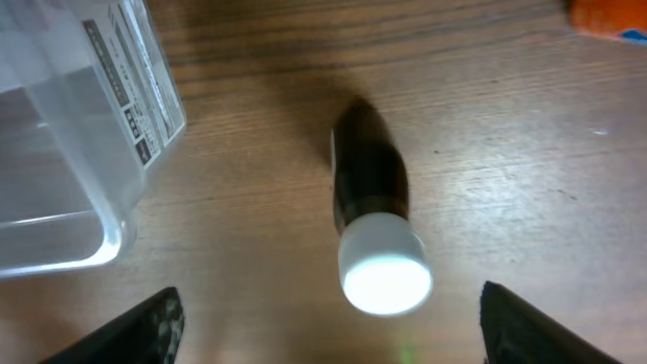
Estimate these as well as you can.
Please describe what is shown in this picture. A small dark bottle-like object with a white cap stands on a brown wood-grain table, with a clear plastic container at the left, part of an orange object at the upper right, and two dark gripper fingers at the bottom.
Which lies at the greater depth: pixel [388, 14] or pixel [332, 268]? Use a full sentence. Measured from the camera, the farther of pixel [388, 14] and pixel [332, 268] is pixel [332, 268].
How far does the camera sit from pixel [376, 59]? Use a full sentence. The scene depth at pixel [376, 59] is 18.2 centimeters.
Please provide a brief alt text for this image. A gripper's view of a dark, white-capped object on a wooden surface beside a clear plastic container.
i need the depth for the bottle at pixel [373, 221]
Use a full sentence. The camera is separated from the bottle at pixel [373, 221] by 11.8 centimeters.
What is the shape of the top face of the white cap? Round
